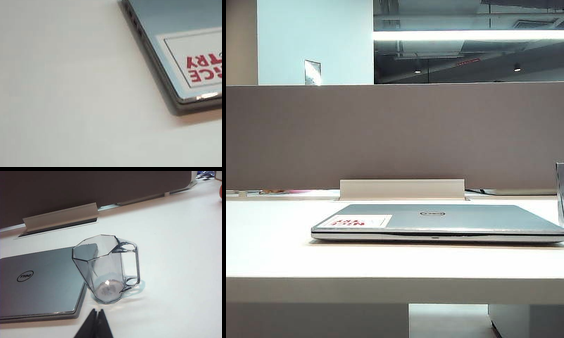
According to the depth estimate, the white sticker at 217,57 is 12.4 inches from the camera.
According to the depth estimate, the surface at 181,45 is 13.1 inches from the camera.
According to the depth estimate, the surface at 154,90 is 12.3 inches from the camera.
